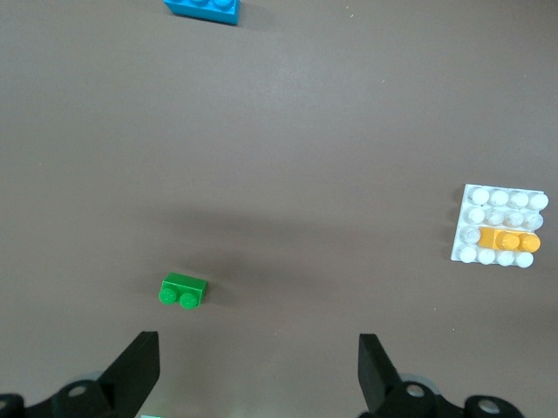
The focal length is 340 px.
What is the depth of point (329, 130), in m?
0.511
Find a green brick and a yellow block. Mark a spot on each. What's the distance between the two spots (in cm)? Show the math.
Green brick: pixel (183, 289), depth ≈ 51.9 cm
Yellow block: pixel (493, 239), depth ≈ 52.6 cm
Difference across the image ≈ 48.9 cm
Depth difference = 52.6 − 51.9 = 0.7 cm
Distance = √(difference across the image² + depth difference²) = √(48.9² + 0.7²) = 48.9 cm
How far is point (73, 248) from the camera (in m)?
0.540
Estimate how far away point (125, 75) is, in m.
0.488
